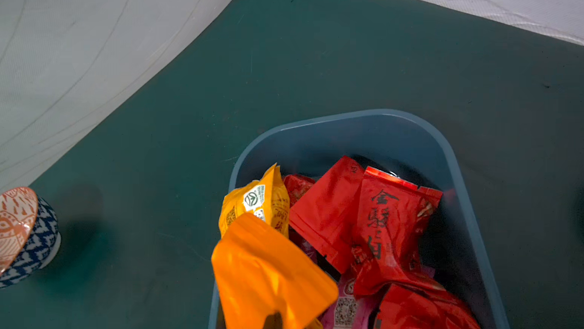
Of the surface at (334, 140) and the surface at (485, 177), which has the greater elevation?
It's the surface at (334, 140).

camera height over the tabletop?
The camera is at 24.2 centimeters.

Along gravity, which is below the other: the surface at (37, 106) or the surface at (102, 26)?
The surface at (37, 106) is lower.

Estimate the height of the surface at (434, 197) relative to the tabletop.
It's 6.2 centimeters up.

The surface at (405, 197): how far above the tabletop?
Its height is 7.0 centimeters.

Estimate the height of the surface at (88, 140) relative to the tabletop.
Its height is 0.0 centimeters.

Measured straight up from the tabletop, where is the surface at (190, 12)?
It's 3.8 centimeters up.

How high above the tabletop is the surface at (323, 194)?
It's 6.0 centimeters up.

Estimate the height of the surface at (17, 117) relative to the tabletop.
Its height is 7.4 centimeters.

